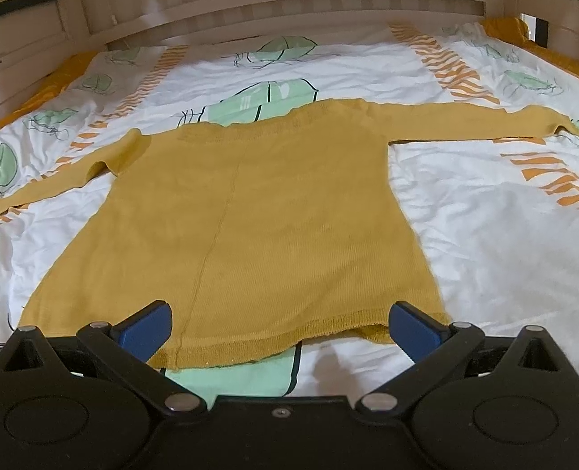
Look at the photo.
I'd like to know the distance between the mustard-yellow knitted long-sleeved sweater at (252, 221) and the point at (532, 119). Roughly 48.5 centimeters in a straight line.
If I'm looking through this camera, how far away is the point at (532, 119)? Somewhere near 42.4 centimeters.
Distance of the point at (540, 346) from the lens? 7.0 centimeters or so.
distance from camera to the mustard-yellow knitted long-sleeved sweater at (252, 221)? Somewhere near 33.2 centimeters.
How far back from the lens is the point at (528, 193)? Roughly 27.9 centimeters from the viewpoint.
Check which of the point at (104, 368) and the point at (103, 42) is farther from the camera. The point at (103, 42) is further away.
